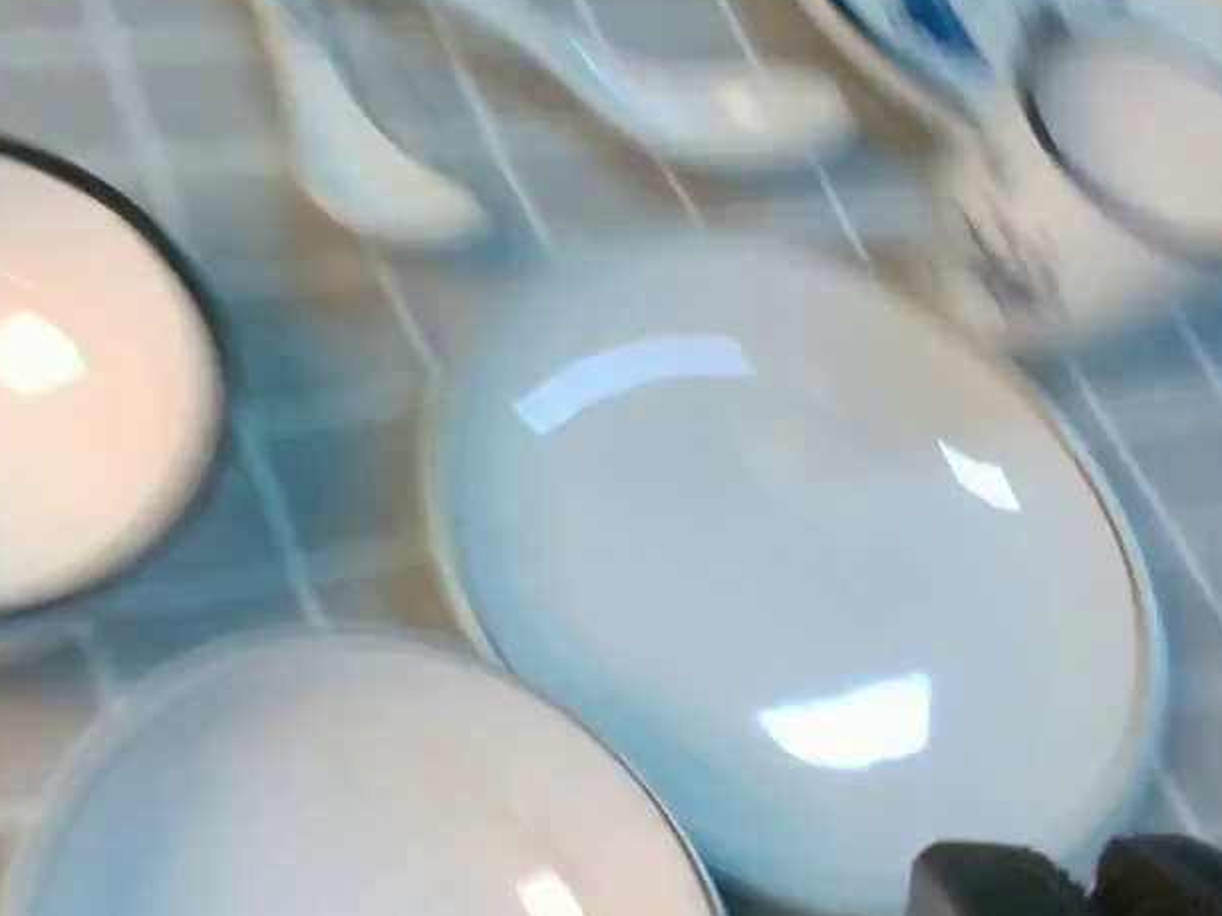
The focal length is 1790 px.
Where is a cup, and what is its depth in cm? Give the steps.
Position in the image: (1115, 187)
Edges: (1002, 349), (1211, 63)
Apparent size = sqrt((1211 - 1002)**2 + (349 - 63)**2) = 354 px
True size ~ 8.9 cm
Distance from the camera = focal length * true size / apparent size = 1790 * 8.9 / 354 = 45.0 cm
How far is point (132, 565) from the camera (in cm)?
31.0
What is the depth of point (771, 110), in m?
0.50
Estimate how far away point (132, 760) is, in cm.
34.4
